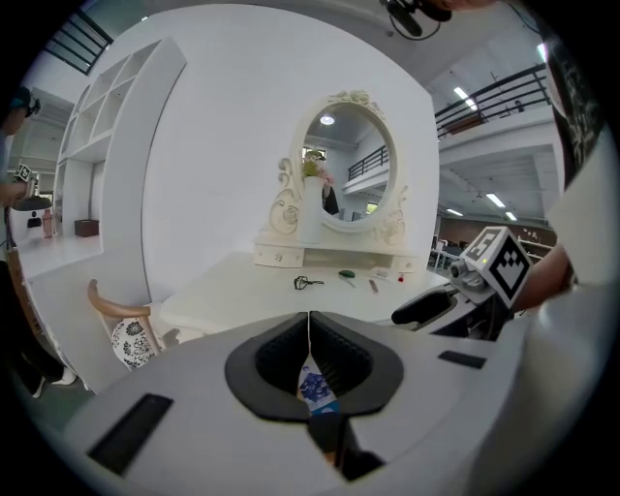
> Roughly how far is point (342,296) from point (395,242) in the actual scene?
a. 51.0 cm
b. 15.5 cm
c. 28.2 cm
a. 51.0 cm
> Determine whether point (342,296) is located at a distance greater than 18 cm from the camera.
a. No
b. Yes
b. Yes
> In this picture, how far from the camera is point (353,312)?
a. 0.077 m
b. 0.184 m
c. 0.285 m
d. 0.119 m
c. 0.285 m
